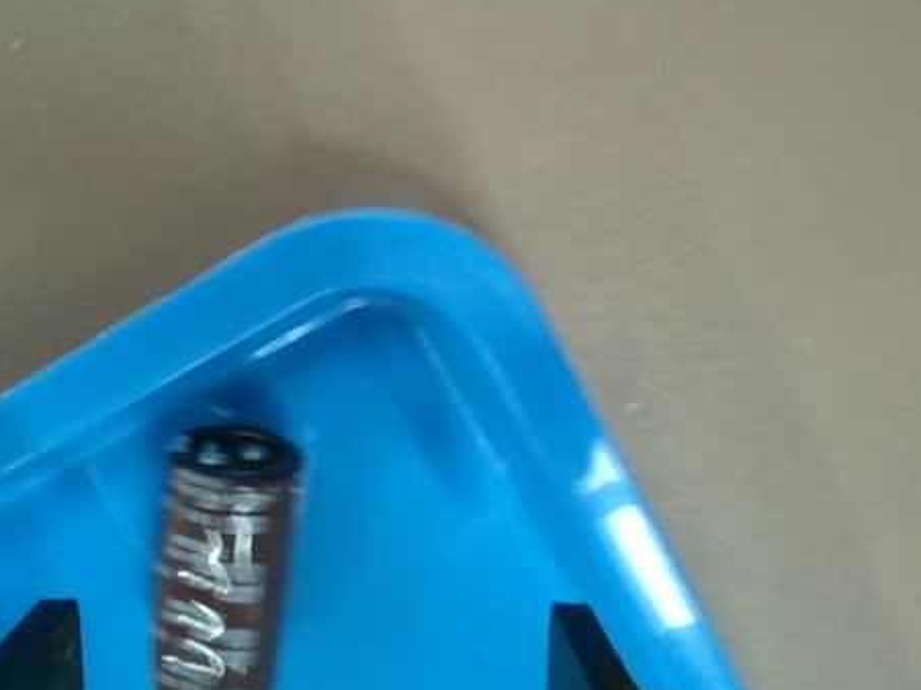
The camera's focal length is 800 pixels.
tool tip to the dark brown electrolytic capacitor near (228, 502), in tool frame
Report lengths in inches. left by 0.7, up by 1.2, back by 0.1
